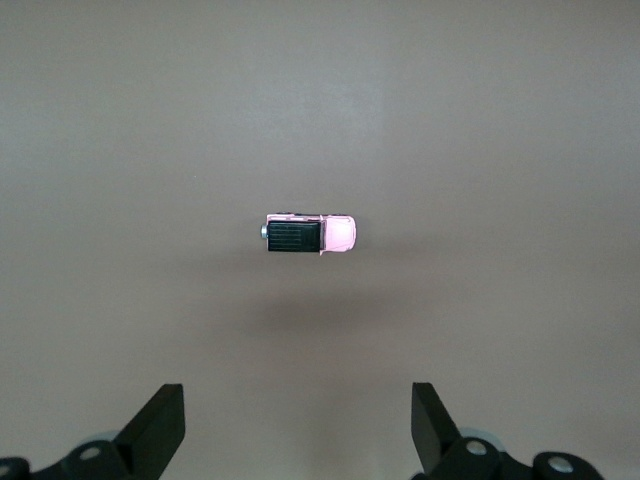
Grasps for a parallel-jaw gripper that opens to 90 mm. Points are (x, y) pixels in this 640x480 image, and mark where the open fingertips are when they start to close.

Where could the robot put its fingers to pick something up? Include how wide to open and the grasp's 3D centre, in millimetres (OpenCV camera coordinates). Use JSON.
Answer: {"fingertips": [[308, 255], [310, 208]], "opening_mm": 68, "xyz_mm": [-19, -17, 548]}

